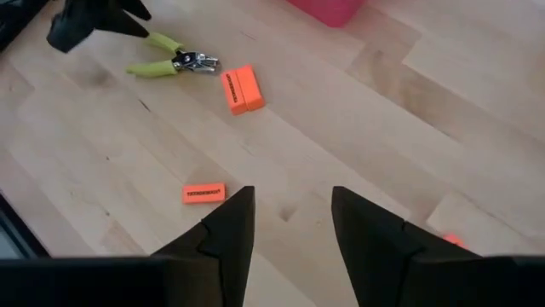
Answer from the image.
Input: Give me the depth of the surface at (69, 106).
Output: 0.41 m
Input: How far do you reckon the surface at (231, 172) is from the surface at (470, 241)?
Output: 0.27 m
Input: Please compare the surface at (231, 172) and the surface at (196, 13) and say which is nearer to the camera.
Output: The surface at (231, 172)
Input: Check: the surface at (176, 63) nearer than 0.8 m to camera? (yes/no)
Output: Yes
